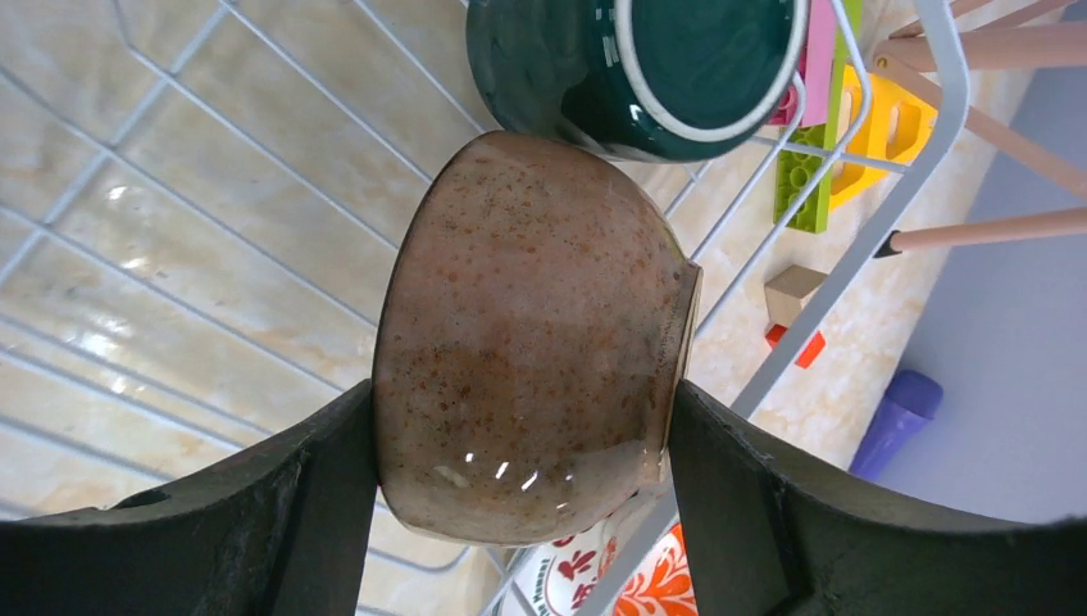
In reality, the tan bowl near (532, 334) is 7.3 centimeters wide.
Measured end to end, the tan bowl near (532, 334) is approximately 10.5 centimeters.
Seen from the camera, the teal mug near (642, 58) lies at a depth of 14.6 centimeters.
